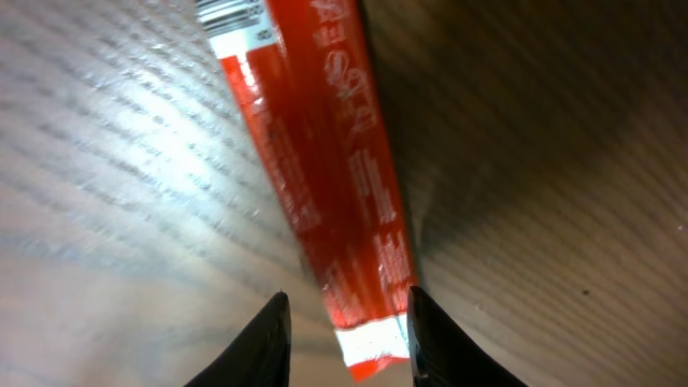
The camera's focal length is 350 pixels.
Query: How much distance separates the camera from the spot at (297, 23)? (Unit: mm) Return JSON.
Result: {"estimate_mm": 70}
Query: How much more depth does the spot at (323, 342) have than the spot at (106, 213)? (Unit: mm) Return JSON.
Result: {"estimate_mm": 33}
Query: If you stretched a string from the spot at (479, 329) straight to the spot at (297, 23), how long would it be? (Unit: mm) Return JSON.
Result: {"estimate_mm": 120}
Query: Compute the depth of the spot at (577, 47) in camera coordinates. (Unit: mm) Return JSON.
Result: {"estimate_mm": 81}
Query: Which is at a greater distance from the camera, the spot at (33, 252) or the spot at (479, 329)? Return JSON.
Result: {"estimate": "spot at (479, 329)"}
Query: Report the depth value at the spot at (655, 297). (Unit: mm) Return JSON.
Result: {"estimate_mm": 129}
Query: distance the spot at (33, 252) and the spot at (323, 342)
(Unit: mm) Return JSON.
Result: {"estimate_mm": 93}
